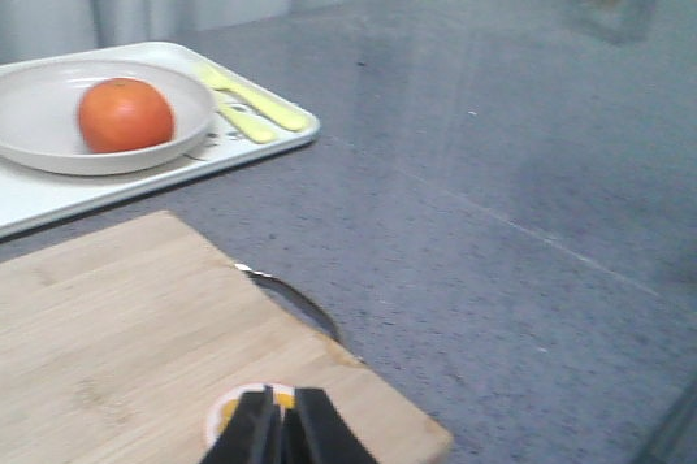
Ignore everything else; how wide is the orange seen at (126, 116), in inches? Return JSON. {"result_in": 2.6}
